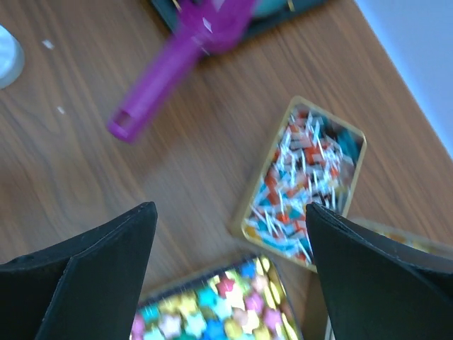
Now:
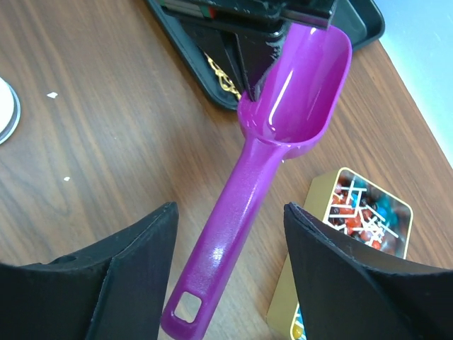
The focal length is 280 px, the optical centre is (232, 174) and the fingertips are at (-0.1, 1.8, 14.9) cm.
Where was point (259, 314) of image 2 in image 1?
[225, 227]
